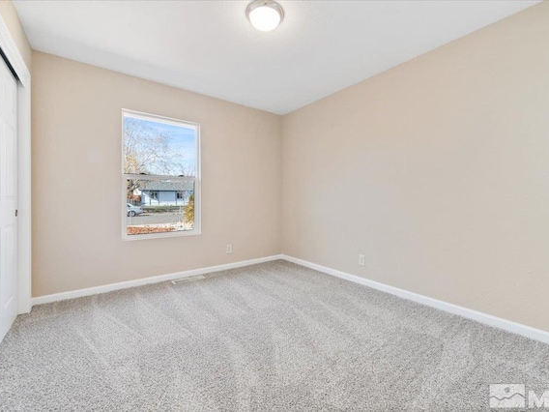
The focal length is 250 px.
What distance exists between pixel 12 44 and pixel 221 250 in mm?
2887

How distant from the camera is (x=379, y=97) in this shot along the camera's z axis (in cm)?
291

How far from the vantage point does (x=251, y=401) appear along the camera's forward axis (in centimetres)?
135

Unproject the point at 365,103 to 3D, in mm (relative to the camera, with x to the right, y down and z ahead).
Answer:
(1121, -1246, 3065)

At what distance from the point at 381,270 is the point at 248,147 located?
260 centimetres

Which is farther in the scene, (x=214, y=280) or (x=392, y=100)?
(x=214, y=280)

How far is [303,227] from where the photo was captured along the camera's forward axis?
159 inches

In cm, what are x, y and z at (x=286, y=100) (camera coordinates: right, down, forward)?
(19, -157, 376)

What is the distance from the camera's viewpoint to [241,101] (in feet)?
12.5

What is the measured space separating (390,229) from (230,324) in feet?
6.44

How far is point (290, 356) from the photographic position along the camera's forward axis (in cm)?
173

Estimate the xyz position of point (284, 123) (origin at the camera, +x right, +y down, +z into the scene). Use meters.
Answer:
(0.18, -1.44, 4.39)

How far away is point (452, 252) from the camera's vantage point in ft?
7.65

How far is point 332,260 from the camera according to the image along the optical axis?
3.54 meters

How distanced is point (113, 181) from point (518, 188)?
390 centimetres

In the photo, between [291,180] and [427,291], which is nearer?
[427,291]

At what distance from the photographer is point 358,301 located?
8.63 feet

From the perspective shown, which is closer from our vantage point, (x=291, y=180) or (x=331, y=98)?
(x=331, y=98)

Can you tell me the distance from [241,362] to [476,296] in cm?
208

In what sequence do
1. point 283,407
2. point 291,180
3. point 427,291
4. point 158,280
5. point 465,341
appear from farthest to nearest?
point 291,180, point 158,280, point 427,291, point 465,341, point 283,407

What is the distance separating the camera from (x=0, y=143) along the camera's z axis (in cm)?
196

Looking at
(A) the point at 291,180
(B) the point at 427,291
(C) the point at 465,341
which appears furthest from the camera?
(A) the point at 291,180

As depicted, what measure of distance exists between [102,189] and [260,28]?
235 cm
